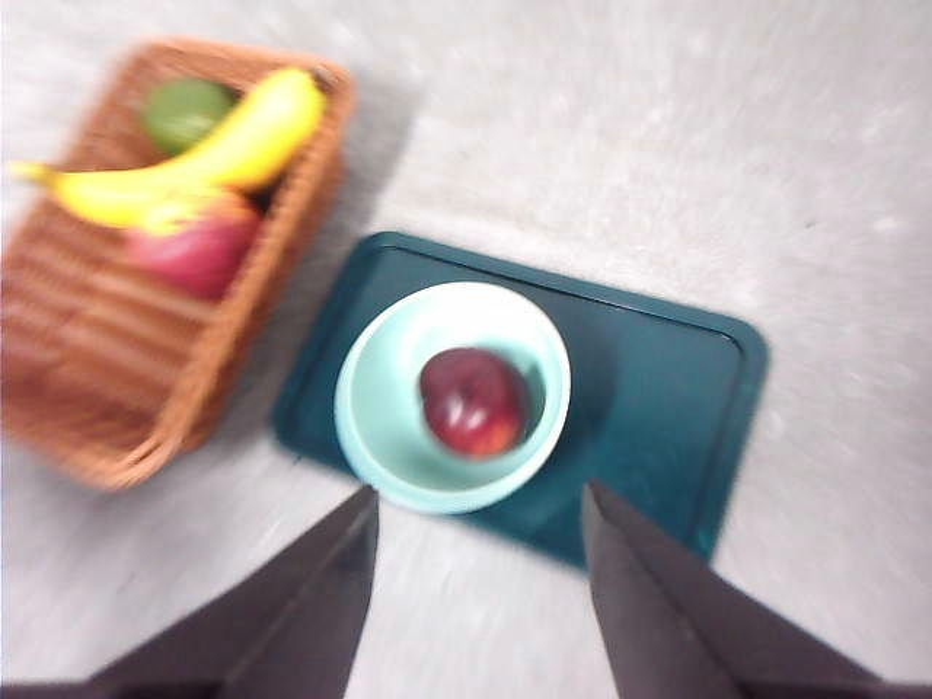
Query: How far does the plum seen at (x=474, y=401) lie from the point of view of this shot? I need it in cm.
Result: 33.0 centimetres.
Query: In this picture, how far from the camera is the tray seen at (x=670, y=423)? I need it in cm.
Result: 36.0 centimetres.
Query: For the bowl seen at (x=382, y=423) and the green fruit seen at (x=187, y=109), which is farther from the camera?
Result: The green fruit.
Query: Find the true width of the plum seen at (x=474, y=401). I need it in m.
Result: 0.055 metres.
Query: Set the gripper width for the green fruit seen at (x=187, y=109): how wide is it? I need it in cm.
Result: 5.6 centimetres.
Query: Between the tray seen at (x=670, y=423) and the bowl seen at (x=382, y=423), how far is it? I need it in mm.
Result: 158 millimetres.
